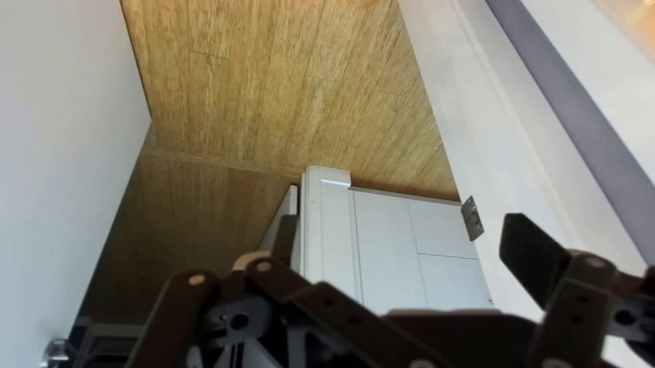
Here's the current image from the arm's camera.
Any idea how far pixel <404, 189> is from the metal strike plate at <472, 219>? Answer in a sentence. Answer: distance from pixel <404, 189> to the metal strike plate at <472, 219> is roughly 1.72 m
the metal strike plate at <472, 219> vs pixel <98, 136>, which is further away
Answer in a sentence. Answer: Of the metal strike plate at <472, 219> and pixel <98, 136>, the more distant from the viewpoint is pixel <98, 136>.
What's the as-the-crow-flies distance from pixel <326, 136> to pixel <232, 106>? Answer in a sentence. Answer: Going straight from pixel <326, 136> to pixel <232, 106> covers 0.46 m.
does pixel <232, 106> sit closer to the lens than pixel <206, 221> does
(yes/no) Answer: yes
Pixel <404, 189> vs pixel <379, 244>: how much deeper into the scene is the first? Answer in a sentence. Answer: Seen from the camera, pixel <404, 189> lies further off than pixel <379, 244> by about 0.38 m.
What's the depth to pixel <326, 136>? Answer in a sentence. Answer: The depth of pixel <326, 136> is 1.82 m.
